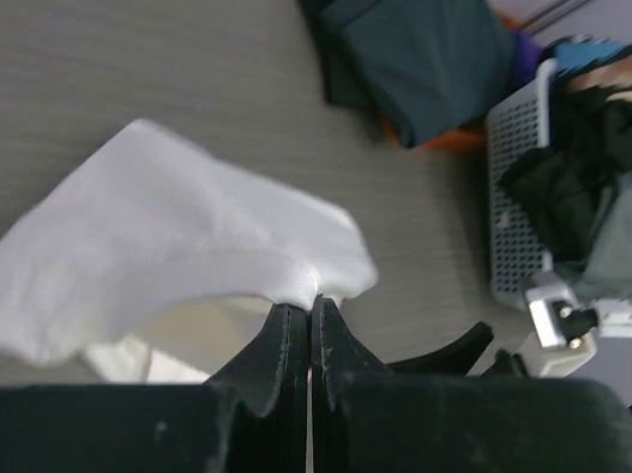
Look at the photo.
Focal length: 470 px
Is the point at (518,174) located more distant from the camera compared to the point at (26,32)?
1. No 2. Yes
2

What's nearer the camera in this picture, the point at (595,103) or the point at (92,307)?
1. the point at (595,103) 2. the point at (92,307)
2

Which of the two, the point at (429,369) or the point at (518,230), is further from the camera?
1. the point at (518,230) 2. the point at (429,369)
1

